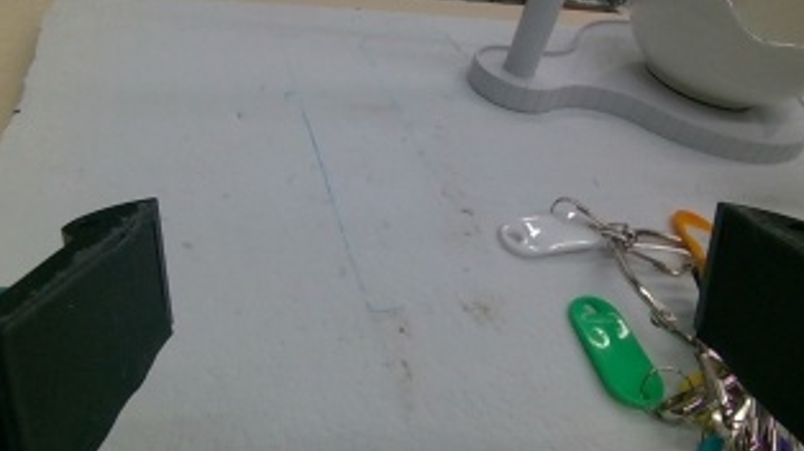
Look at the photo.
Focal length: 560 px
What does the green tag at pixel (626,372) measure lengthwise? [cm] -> Approx. 4.7 cm
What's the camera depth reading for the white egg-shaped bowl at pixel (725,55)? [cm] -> Approx. 32.1 cm
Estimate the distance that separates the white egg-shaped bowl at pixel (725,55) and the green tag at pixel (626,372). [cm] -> Approx. 22.1 cm
